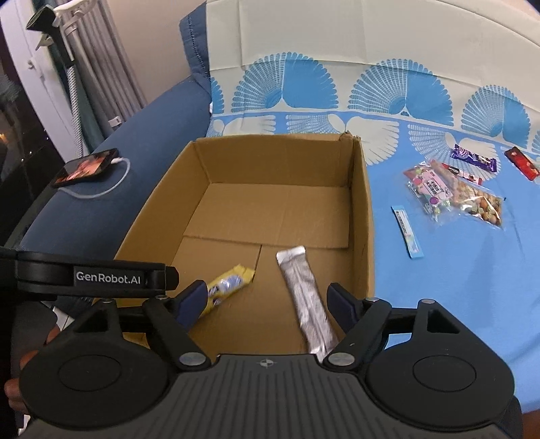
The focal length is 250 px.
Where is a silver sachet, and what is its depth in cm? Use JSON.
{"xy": [307, 297], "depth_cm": 29.4}
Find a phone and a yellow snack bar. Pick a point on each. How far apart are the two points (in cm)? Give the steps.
Phone: at (88, 167), depth ≈ 36.1 cm
Yellow snack bar: at (230, 280), depth ≈ 31.1 cm
Offset across the image ≈ 32.5 cm
Depth offset = 36.1 − 31.1 = 5.0 cm
Total distance = √(offset across the image² + depth offset²) = √(32.5² + 5.0²) = 32.9 cm
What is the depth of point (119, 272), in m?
0.12
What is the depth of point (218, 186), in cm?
46.9
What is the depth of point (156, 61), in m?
0.78
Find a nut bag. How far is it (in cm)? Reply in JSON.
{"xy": [479, 203], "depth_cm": 34.5}
